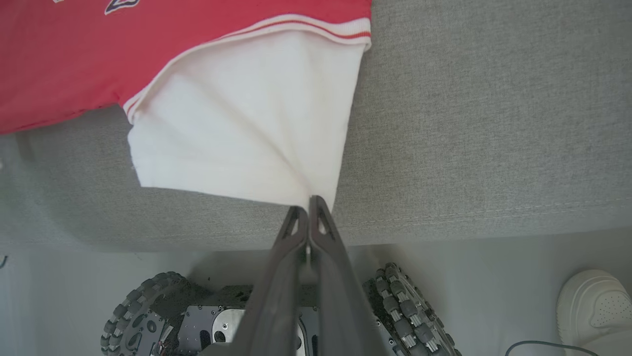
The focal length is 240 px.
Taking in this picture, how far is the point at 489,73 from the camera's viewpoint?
152 mm

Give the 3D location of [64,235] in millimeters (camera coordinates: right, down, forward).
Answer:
(-269, 41, 246)

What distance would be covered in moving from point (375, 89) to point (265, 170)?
3.73 inches

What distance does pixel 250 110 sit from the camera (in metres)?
0.143

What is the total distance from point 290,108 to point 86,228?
0.253 m

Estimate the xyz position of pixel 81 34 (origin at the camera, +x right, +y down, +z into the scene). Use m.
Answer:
(-0.187, -0.129, 0.179)

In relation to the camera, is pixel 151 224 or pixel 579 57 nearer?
pixel 579 57

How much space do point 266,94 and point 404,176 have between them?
10.7 centimetres

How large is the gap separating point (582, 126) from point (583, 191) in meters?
0.043

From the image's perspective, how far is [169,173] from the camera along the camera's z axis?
0.145 m

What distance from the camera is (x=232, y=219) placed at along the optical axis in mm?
204

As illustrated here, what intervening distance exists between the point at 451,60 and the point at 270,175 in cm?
13.7

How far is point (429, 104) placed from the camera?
0.161 metres

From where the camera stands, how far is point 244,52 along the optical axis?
146 millimetres

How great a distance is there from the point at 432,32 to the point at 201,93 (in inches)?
5.97

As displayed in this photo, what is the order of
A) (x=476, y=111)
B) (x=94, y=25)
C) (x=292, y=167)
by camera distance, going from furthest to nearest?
(x=94, y=25) > (x=476, y=111) > (x=292, y=167)

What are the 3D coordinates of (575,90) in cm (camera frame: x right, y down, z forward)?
(16.3, -6.7, 14.4)

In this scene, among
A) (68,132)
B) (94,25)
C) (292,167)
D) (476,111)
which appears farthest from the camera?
(68,132)

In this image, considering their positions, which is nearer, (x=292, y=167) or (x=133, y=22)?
(x=292, y=167)

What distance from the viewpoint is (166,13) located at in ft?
0.516

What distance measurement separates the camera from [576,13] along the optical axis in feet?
0.451

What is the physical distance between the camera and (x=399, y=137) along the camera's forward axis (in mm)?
168
